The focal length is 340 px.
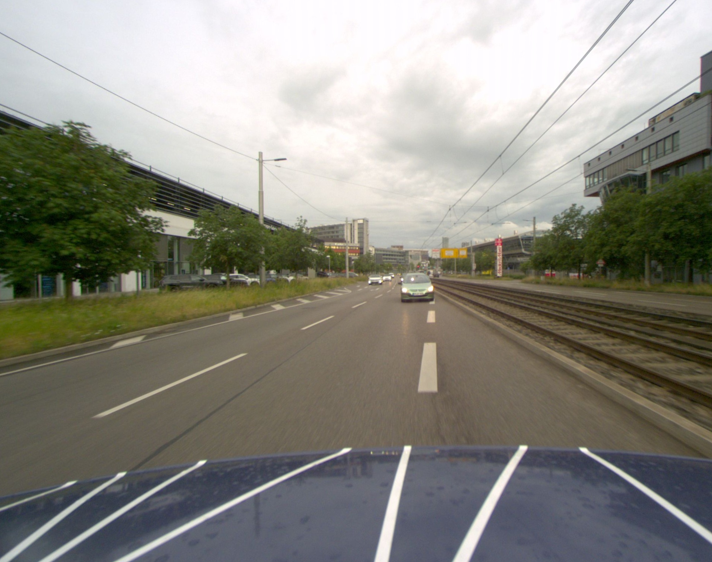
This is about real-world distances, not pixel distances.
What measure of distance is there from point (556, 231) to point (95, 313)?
46.1 m

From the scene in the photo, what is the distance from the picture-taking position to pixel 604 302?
45.3ft

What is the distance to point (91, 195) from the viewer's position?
46.1 ft

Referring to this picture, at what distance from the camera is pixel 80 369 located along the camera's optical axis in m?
7.69

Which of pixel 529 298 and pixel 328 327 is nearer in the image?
pixel 328 327

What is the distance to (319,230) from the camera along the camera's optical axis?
113 feet

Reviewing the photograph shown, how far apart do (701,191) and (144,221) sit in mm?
34855

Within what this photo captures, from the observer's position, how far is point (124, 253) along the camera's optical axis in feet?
56.6

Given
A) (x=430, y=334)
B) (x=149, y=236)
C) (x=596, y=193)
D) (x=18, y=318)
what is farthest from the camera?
(x=596, y=193)

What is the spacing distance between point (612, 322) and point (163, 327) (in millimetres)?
14291

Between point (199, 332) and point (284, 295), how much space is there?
12.4m

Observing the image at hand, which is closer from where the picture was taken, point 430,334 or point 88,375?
point 88,375

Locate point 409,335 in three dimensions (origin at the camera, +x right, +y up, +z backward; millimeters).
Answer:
(1511, -1449, -9014)

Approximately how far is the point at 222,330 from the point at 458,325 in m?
7.54

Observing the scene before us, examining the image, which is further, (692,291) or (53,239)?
(692,291)

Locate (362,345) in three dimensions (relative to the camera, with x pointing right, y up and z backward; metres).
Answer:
(0.24, -1.51, -8.09)

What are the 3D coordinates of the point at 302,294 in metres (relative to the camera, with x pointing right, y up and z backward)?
(-3.75, -1.05, -26.90)

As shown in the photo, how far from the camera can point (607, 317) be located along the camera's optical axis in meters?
10.0

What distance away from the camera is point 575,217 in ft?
133

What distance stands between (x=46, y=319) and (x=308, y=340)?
7400 mm

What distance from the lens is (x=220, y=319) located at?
15.1 m

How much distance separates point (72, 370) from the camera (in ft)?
25.1

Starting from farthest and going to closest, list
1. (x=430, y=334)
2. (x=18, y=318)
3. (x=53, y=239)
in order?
(x=53, y=239)
(x=18, y=318)
(x=430, y=334)
